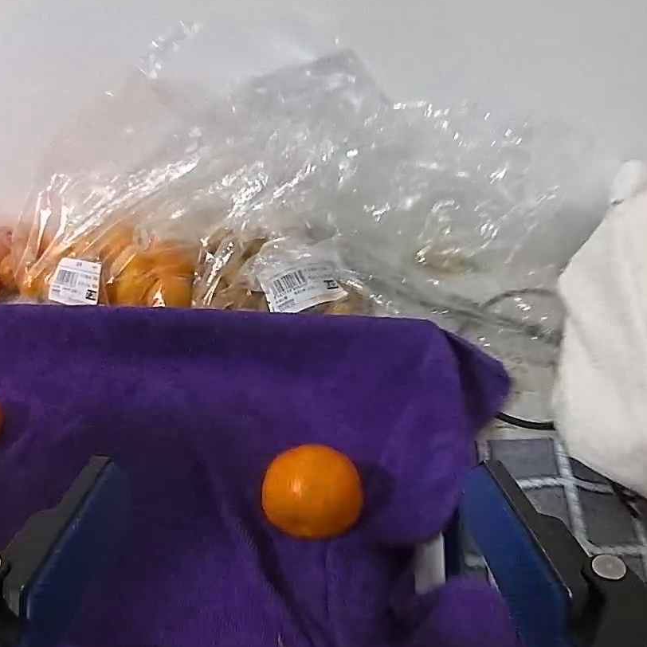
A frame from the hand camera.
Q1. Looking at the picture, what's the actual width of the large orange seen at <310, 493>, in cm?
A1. 4.1

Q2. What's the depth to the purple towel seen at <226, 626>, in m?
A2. 0.173

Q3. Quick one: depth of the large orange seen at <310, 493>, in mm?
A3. 187

